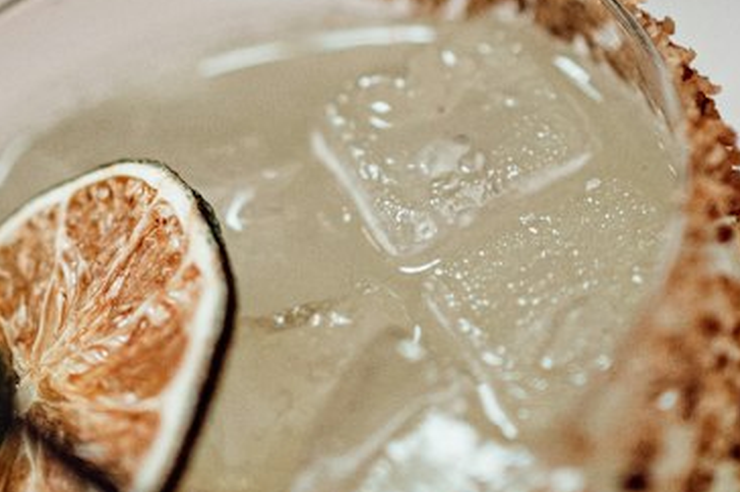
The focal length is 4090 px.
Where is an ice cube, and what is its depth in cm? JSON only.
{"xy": [450, 139], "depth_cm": 39.0}
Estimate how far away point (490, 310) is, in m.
0.372
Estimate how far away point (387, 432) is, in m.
0.360
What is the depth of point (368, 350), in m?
0.370
